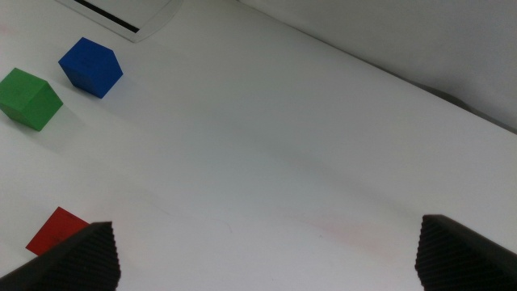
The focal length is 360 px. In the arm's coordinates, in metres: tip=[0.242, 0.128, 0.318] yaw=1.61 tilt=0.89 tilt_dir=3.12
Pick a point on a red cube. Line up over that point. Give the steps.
Red cube: pixel (56, 230)
Spot straight below the gripper: below the image
Error right in the image ≈ -0.198 m
Error up in the image ≈ 0.086 m
Image right, in the arm's axes = (cos(yaw), sin(yaw)) = (cos(1.61), sin(1.61)) = (-0.039, 0.999)
Image up, in the arm's axes = (-sin(yaw), cos(yaw)) = (-0.999, -0.039)
Move = error right * image right + error up * image up = -0.198 * (-0.039, 0.999) + 0.086 * (-0.999, -0.039) = (-0.078, -0.201) m
Goal = tip + move = (0.242, 0.128) + (-0.078, -0.201) = (0.164, -0.073) m
Distance to move = sqrt((-0.078)^2 + (-0.201)^2) = 0.216 m
Lined up to begin with (within 0.02 m)? 0.216 >= 0.02, so no
